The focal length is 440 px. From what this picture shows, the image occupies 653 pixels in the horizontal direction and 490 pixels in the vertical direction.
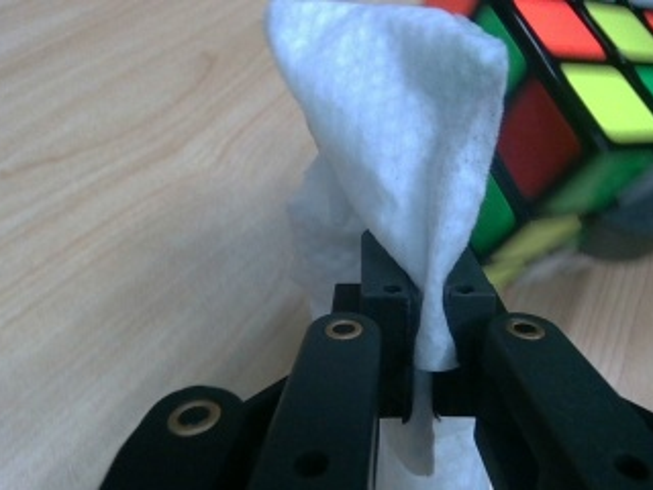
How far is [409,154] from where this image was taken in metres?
0.08

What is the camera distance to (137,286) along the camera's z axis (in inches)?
5.72

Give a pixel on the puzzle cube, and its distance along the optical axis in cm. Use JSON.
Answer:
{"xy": [609, 92], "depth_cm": 10.0}

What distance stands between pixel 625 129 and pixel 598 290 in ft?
0.30

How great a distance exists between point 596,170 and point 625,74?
30mm

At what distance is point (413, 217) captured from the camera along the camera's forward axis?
8.4cm

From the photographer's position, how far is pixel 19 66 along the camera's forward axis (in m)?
0.19

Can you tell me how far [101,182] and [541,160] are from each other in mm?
145

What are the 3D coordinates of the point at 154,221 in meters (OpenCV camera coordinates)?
(-0.059, -0.008, 0.158)

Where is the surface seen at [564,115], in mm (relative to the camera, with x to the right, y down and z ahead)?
(55, -30, 98)

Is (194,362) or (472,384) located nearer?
(472,384)

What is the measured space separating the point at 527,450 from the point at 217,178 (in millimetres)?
142

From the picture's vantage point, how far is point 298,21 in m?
0.09

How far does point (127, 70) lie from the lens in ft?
0.64

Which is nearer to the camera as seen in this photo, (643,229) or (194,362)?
(643,229)

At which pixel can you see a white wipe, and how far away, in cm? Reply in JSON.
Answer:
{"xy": [405, 131], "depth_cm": 8.2}

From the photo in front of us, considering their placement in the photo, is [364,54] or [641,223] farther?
[641,223]

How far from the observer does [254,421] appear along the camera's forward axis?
0.210ft

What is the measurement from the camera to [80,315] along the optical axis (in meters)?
0.14
